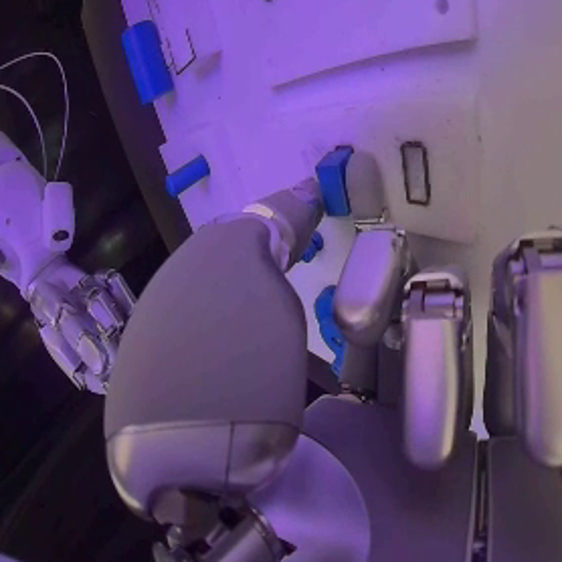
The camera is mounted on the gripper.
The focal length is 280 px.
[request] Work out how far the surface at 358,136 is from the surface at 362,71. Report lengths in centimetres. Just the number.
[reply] 2.4
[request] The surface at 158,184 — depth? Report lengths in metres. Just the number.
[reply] 0.445
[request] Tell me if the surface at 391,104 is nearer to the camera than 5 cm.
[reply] No.
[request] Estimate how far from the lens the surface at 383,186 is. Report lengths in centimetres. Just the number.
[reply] 11.8
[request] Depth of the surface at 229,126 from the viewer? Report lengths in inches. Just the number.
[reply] 7.7
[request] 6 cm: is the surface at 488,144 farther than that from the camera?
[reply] Yes.
